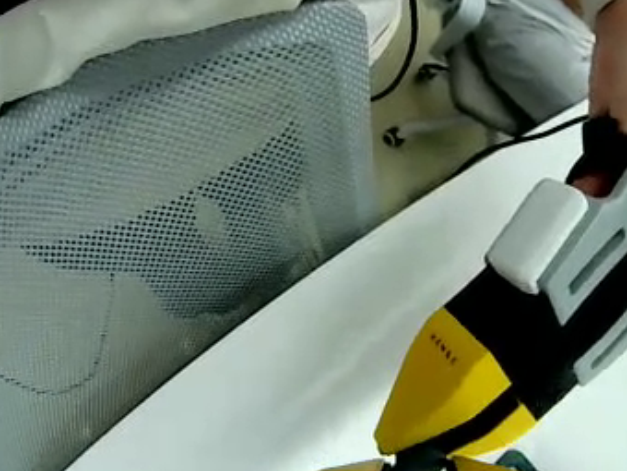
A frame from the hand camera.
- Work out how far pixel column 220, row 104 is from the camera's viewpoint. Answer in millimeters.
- around 189 millimeters
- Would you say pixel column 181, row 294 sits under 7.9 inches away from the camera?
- nope
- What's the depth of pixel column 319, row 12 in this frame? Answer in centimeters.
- around 16.8 centimeters
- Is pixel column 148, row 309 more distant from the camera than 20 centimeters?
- yep
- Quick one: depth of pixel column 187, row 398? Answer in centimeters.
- around 23.3 centimeters
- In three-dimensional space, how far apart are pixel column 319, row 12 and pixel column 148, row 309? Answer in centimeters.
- around 22.3 centimeters
